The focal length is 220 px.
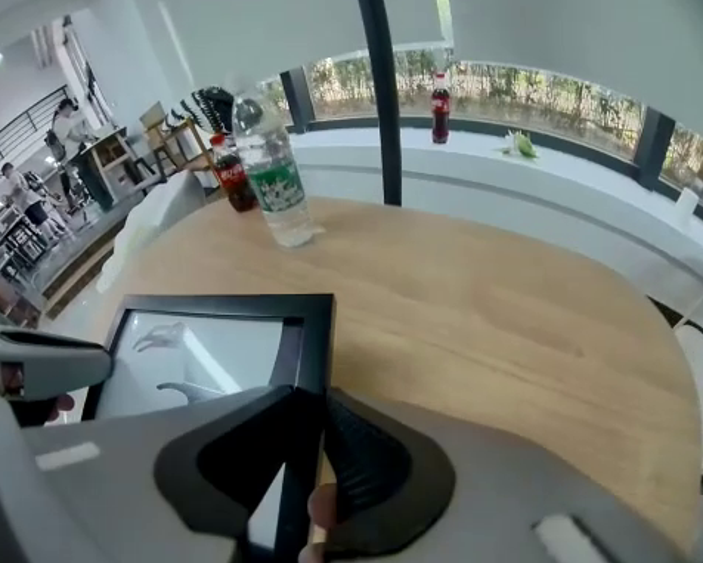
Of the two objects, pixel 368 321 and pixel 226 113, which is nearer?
pixel 368 321

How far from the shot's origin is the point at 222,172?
1.148ft

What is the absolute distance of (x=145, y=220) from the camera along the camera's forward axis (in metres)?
1.00

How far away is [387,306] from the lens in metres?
0.23

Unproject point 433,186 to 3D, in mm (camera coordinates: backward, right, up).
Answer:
(-784, 311, 345)

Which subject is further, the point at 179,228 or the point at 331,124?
the point at 331,124

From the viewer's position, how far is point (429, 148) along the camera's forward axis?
2.266 ft

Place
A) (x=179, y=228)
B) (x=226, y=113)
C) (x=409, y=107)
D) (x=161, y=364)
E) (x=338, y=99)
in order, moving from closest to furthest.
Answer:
(x=161, y=364)
(x=179, y=228)
(x=226, y=113)
(x=409, y=107)
(x=338, y=99)

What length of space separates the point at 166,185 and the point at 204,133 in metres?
0.46

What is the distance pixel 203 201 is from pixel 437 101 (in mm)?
1177

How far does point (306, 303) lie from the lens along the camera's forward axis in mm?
126

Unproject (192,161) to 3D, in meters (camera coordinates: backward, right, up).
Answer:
(-1.069, -0.970, 0.766)

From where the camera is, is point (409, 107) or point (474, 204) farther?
point (409, 107)

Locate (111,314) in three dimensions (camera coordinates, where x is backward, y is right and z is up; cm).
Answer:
(-26.5, -43.6, -6.4)

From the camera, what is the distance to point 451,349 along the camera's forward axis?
0.634 ft

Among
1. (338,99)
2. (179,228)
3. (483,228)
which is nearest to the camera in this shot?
(483,228)

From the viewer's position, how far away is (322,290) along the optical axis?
25.5 centimetres

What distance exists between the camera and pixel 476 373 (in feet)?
0.58

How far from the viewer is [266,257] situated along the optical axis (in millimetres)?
309

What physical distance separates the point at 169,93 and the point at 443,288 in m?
2.13

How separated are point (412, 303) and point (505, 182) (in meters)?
0.68

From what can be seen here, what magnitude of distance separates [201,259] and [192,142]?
1805mm

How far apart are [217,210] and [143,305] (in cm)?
40.8
